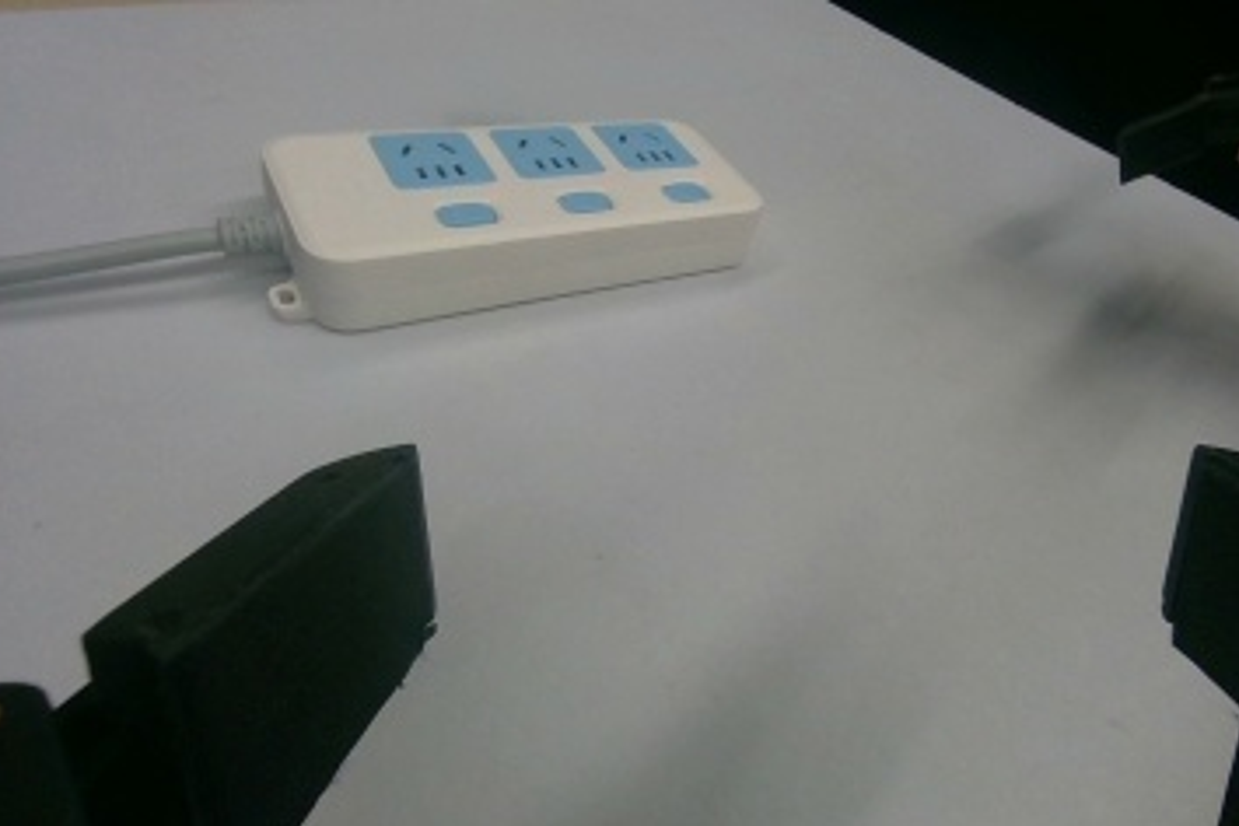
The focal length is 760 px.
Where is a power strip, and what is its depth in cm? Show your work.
Pixel: (512, 215)
Edges: (97, 242), (762, 212)
Apparent size = √((762 − 97)² + (242 − 212)²) = 666 px
Physical size ≈ 21.1 cm
Depth = focal length × physical size ÷ apparent size = 760 × 21.1 ÷ 666 = 24.1 cm
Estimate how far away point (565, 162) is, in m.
0.28
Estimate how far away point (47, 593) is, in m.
0.16
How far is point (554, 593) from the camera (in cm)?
19.3
